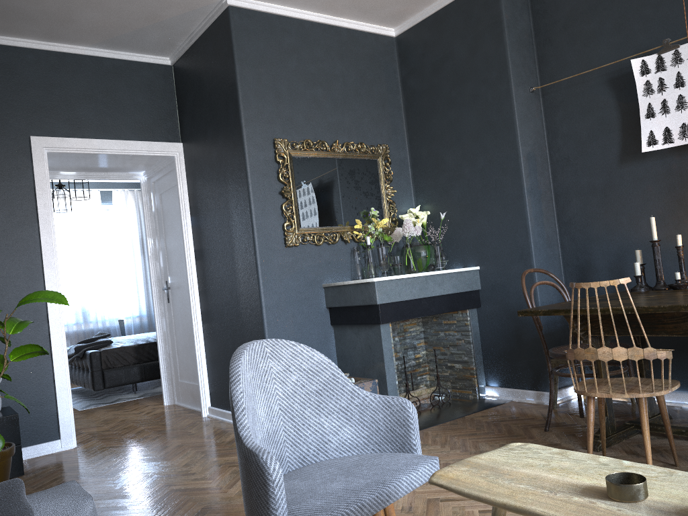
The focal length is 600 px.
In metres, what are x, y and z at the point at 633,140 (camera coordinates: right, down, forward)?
(1.80, -0.79, 3.71)

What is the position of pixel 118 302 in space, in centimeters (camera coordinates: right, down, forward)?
(-356, 54, 940)

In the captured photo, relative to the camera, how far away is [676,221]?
11.6 ft

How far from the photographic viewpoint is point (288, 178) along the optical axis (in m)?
4.25

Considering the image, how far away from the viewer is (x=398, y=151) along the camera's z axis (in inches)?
192

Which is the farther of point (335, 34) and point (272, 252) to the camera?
point (335, 34)

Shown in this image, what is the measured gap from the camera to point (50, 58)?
4.47 meters

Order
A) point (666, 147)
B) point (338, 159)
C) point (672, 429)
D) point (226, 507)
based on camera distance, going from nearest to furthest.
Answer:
point (226, 507)
point (672, 429)
point (666, 147)
point (338, 159)

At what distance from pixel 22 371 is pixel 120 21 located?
8.46 feet

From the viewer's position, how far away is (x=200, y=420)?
15.6 ft

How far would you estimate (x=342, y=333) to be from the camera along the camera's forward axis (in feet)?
14.0

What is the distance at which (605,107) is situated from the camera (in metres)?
3.84

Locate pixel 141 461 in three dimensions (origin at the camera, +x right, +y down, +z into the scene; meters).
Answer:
(-1.26, 1.21, 3.70)

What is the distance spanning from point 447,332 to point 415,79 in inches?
80.4

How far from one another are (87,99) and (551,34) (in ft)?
11.4

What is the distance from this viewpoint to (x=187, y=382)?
5382mm

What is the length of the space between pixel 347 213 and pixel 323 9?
1.53 m

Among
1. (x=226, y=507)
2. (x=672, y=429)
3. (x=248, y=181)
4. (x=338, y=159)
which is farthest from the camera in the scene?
(x=338, y=159)

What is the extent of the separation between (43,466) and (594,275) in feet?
12.6

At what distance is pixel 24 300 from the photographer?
3.15 meters

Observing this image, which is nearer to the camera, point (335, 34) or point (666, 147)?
point (666, 147)

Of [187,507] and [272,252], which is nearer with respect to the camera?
[187,507]

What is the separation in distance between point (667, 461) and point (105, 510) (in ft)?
8.61
